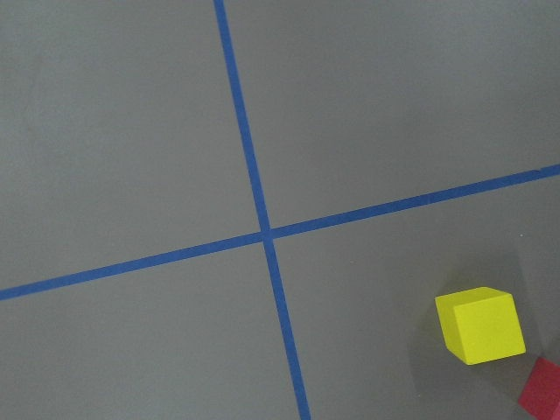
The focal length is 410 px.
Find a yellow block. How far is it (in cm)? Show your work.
Position in the image: (479, 321)
Endpoints: (443, 333), (517, 316)
Size in the image = √((517 − 443)² + (333 − 316)²) = 76 px
True size ≈ 6.5 cm
Depth = focal length × true size / size in the image = 410 × 6.5 / 76 = 35.1 cm
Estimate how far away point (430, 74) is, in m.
0.398
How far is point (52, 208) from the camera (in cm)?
40.7
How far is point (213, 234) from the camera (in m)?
0.399
